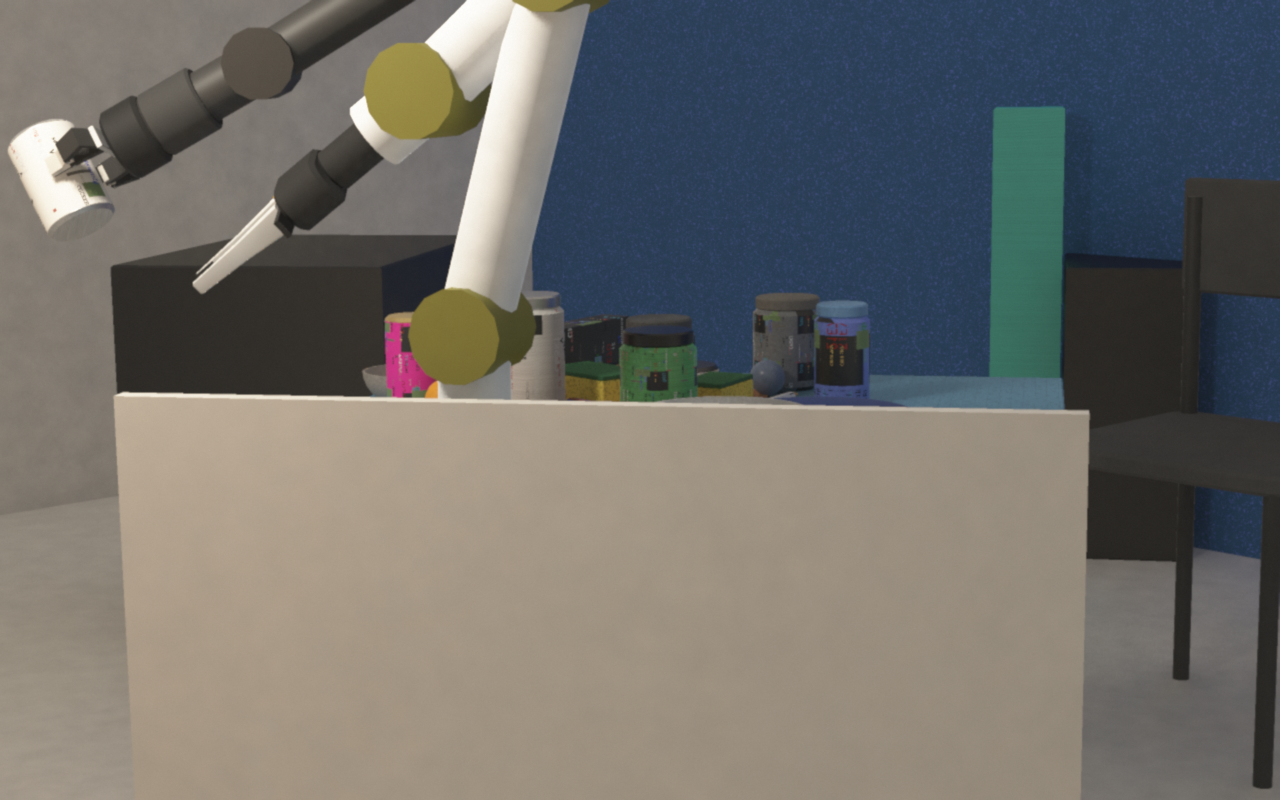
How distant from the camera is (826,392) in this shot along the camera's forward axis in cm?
248.0

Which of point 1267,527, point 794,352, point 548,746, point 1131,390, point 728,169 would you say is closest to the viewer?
point 548,746

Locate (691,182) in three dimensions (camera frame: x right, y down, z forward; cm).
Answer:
(13.6, -57.3, 551.9)

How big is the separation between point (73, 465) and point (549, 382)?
3.01 meters

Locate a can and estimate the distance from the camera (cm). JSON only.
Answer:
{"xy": [65, 193], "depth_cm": 215.3}

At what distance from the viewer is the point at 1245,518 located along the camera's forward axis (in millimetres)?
4420

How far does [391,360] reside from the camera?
7.834 ft

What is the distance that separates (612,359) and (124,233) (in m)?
2.79

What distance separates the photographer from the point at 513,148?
75.67 inches

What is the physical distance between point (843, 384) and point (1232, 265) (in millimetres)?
1199

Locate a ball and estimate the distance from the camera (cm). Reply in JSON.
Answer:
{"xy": [767, 377], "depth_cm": 253.0}

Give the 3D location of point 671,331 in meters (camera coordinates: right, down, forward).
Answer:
(0.033, -0.072, 2.206)

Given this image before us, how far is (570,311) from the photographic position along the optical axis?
5937 mm

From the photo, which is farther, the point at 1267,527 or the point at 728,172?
the point at 728,172

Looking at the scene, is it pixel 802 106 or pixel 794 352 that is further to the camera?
pixel 802 106

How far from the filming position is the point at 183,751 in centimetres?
194.6

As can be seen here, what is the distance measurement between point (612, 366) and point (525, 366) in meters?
0.17

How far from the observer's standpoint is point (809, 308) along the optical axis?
2.57 meters

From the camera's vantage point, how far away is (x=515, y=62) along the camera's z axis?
1.91 meters
